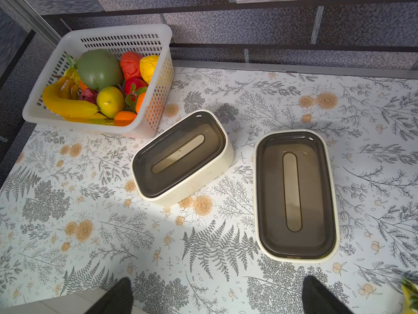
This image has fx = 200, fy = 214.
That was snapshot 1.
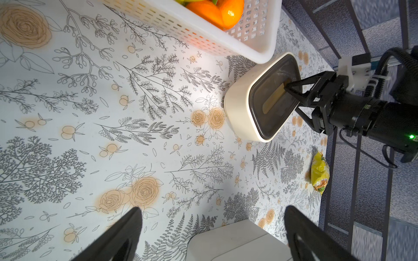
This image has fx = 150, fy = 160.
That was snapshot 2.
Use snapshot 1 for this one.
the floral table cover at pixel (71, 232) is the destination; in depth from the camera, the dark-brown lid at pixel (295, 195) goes farther
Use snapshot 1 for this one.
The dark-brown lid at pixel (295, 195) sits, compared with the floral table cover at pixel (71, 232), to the right in the photo.
